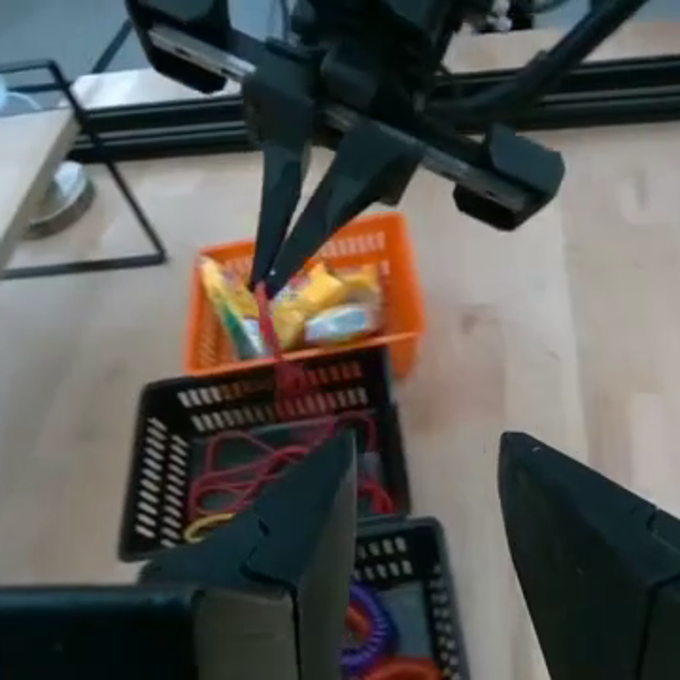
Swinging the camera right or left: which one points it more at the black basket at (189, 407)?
left
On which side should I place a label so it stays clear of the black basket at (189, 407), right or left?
right
